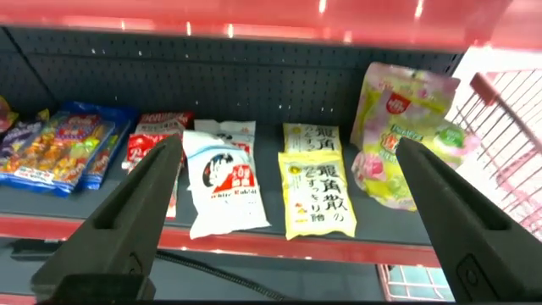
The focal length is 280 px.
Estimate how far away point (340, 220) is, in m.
0.498
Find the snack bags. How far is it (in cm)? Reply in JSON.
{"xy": [318, 191], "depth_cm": 53.4}
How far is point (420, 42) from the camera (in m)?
0.198
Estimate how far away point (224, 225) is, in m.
0.475
